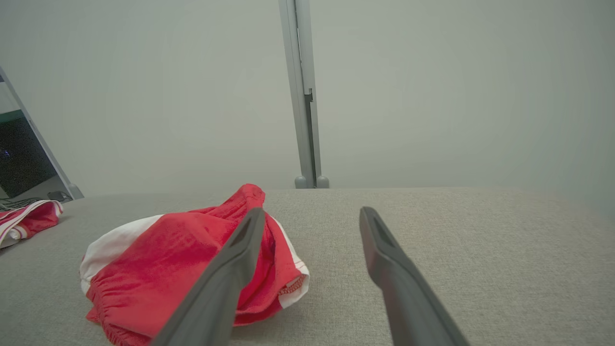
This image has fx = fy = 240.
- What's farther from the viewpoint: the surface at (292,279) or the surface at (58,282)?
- the surface at (58,282)
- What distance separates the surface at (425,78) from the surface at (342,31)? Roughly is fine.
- ~23 cm
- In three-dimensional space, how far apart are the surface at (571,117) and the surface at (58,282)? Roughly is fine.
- ~106 cm
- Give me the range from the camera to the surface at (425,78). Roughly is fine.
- ~58 cm
